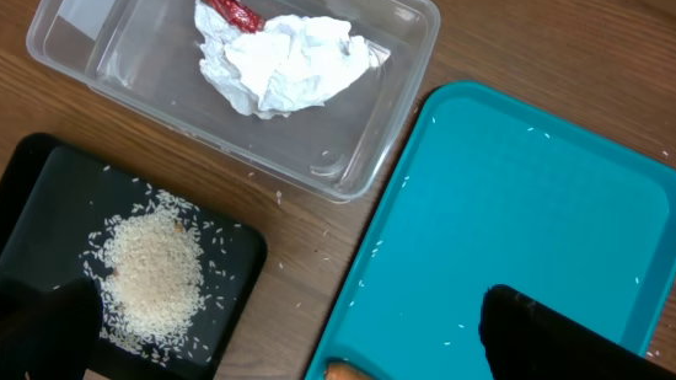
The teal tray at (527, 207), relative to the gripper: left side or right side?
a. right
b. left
a
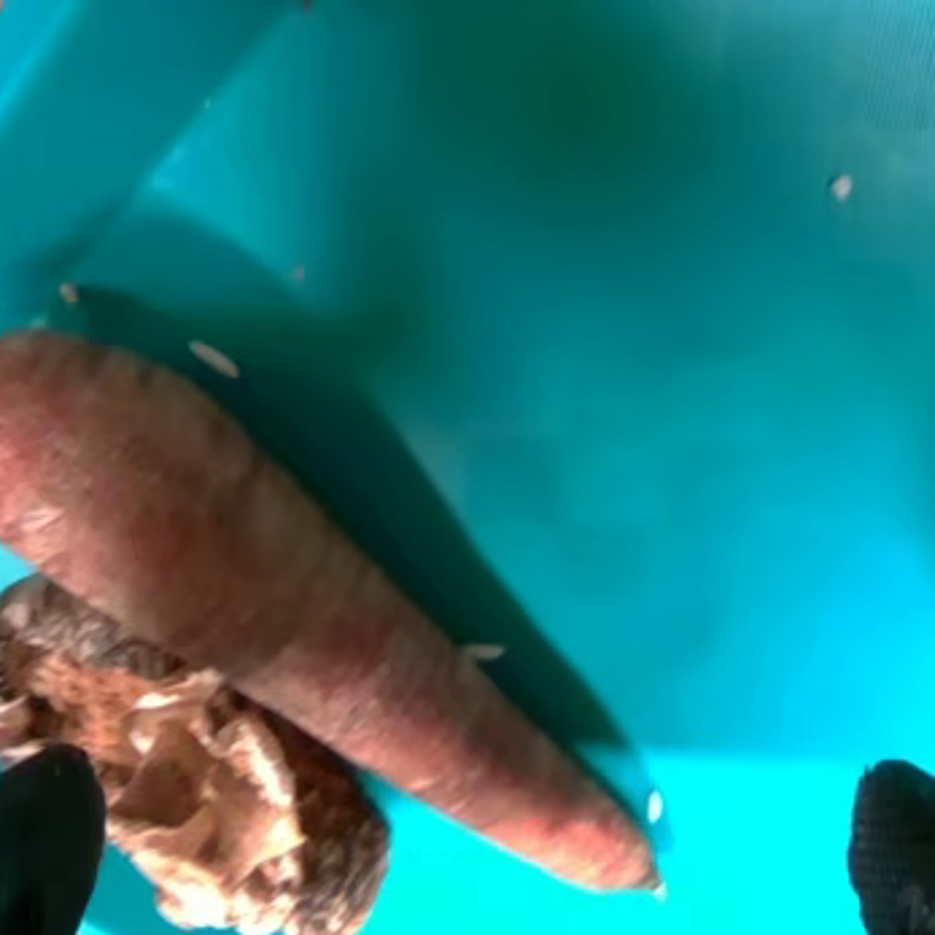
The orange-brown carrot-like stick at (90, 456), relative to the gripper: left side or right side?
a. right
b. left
b
